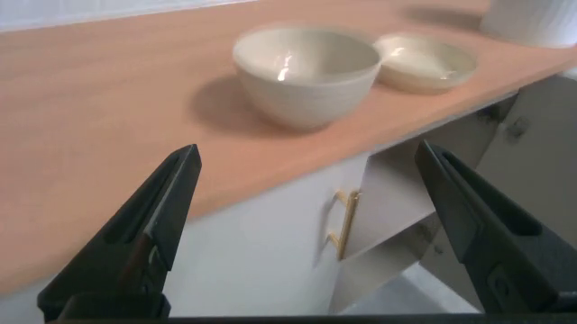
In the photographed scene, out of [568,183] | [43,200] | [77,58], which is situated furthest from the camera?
[568,183]

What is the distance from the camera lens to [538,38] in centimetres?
54.0

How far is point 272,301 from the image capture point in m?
0.504

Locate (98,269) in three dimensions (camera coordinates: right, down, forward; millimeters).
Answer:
(-45, 25, 69)

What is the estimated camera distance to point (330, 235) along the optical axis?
1.488ft

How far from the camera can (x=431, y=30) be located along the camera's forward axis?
0.623 m

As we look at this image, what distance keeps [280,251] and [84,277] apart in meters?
0.344

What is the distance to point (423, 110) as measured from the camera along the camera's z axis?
0.383m

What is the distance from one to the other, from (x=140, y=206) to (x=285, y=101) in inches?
7.93

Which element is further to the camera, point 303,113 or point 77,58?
point 77,58

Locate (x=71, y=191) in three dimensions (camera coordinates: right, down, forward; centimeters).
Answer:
(-20.6, 2.5, 27.7)

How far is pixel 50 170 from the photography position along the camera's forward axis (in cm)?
28.9

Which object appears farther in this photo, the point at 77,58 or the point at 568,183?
the point at 568,183

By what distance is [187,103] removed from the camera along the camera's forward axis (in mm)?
372

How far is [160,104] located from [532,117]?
676 mm

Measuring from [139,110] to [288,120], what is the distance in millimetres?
190

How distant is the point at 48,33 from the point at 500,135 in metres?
0.867

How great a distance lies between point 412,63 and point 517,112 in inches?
11.25

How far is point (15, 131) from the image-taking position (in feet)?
1.030

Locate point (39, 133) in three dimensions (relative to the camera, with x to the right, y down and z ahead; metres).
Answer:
(-0.271, -0.034, 0.316)

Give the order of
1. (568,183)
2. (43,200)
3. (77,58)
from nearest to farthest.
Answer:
(43,200) < (77,58) < (568,183)

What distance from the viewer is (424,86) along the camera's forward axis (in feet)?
1.292
